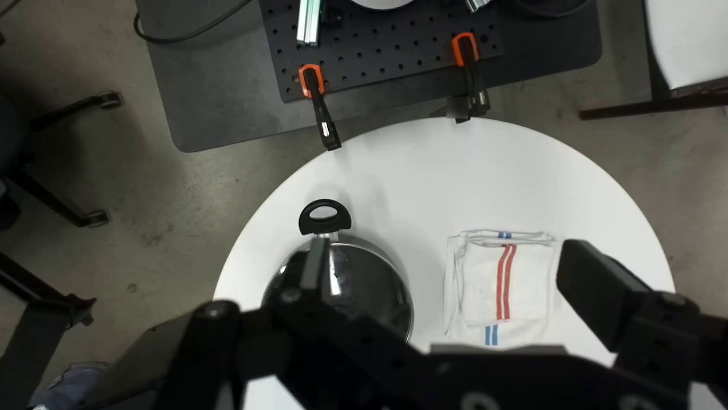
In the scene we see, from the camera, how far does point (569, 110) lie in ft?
4.971

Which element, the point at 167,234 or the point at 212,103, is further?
the point at 167,234

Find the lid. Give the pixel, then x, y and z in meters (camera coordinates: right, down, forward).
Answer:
(369, 279), at (0.008, 0.126, 0.717)

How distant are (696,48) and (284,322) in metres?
1.348

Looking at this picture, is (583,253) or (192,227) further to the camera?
(192,227)

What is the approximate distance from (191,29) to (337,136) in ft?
0.781

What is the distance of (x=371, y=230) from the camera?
77.5cm

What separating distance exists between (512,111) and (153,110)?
1284 mm

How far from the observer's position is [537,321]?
2.511 ft

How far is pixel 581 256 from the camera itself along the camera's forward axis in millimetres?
146

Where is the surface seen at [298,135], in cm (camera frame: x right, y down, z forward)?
(-24.5, -25.6, 152.5)

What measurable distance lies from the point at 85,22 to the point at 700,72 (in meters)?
1.861

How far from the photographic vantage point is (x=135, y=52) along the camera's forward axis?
1.443 metres

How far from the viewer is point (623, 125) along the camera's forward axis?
60.25 inches

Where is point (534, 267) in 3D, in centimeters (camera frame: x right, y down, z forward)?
(30.4, 11.1, 75.0)

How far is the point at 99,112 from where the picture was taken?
4.830ft

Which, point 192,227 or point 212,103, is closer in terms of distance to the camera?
point 212,103

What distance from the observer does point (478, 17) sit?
55.0 cm
